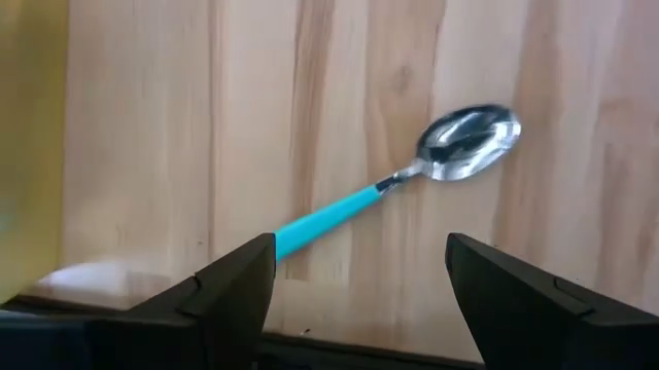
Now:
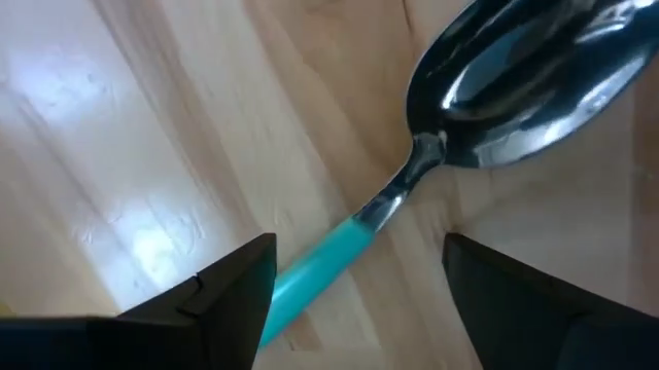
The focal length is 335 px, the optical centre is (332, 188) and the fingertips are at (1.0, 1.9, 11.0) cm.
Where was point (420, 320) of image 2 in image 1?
[379, 268]
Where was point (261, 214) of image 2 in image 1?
[317, 174]
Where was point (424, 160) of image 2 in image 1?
[414, 170]
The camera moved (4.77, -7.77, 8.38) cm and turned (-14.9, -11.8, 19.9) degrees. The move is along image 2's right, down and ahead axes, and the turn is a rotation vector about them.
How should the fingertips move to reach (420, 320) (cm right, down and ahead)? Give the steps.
Same point in image 1: (379, 268)
Lens distortion: small
Without the rotation = (379, 268) rotated by (14.9, 11.8, -19.9) degrees = (460, 149)
Disparity in y = 149 − 320 = -171 px
Pixels from centre = 149 − 188 = -39 px
Depth = (focal length × move down − pixels from centre × move ahead) ÷ disparity = (335 × (-7.77) − (-39) × 8.38) ÷ (-171) = (-2602.95 − (-326.82)) ÷ (-171) = -2276.13 ÷ (-171) = 13.3 cm
Right of the camera = (x − centre x) × depth ÷ focal length = (420 − 332) × 13.3 ÷ 335 = 3.5 cm
Down from the camera = (y − centre y) × depth ÷ focal length = (320 − 188) × 13.3 ÷ 335 = 5.2 cm
Offset = (right, down, depth) − fingertips = (3.5, 5.2, 13.3) − (1.0, 1.9, 11.0) = (2.5, 3.3, 2.3) cm
Between the fingers? no
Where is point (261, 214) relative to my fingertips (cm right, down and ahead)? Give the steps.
Same point in image 1: (317, 174)
Lens distortion: small
Without the rotation = (317, 174) rotated by (14.9, 11.8, -19.9) degrees = (366, 79)
Disparity in y = 79 − 214 = -135 px
Pixels from centre = 79 − 188 = -109 px
Depth = (focal length × move down − pixels from centre × move ahead) ÷ disparity = (335 × (-7.77) − (-109) × 8.38) ÷ (-135) = (-2602.95 − (-913.42)) ÷ (-135) = -1689.53 ÷ (-135) = 12.5 cm
Right of the camera = (x − centre x) × depth ÷ focal length = (261 − 332) × 12.5 ÷ 335 = -2.6 cm
Down from the camera = (y − centre y) × depth ÷ focal length = (214 − 188) × 12.5 ÷ 335 = 1.0 cm
Offset = (right, down, depth) − fingertips = (-2.6, 1.0, 12.5) − (1.0, 1.9, 11.0) = (-3.6, -0.9, 1.5) cm
Between the fingers? no
